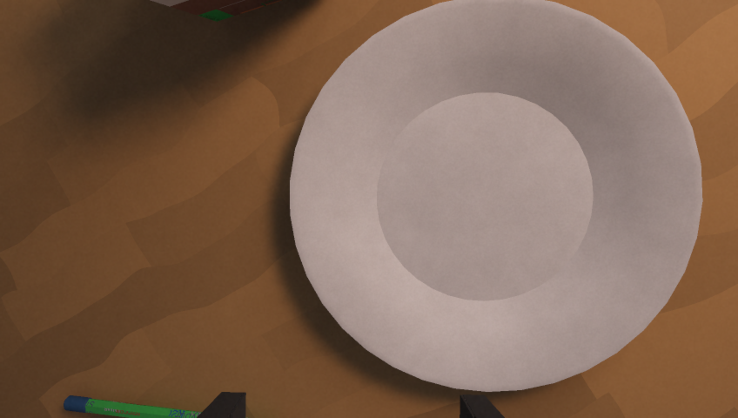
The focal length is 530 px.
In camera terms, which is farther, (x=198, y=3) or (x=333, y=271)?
(x=333, y=271)

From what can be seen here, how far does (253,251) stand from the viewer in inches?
10.54

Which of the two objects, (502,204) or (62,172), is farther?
(62,172)

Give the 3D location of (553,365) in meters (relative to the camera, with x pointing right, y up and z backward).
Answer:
(0.082, -0.069, -0.235)

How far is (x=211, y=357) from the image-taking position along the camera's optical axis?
0.28m

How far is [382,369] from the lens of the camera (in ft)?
0.88

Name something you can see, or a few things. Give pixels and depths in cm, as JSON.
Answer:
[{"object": "pencil", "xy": [124, 408], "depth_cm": 29.2}, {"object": "plate", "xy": [495, 193], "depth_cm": 23.9}]

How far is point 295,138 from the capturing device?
0.829 ft

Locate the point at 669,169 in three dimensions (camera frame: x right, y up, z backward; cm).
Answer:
(12.0, 1.6, -21.3)

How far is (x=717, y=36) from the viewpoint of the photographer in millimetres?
216

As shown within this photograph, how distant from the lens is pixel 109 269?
283 mm

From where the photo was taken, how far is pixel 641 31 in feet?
0.72

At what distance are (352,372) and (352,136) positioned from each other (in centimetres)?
12.2

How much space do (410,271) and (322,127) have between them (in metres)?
0.08

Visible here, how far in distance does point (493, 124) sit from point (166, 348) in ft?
0.68

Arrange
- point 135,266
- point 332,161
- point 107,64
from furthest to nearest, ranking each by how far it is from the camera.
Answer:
point 135,266 > point 107,64 > point 332,161

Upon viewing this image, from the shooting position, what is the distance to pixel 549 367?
235 millimetres
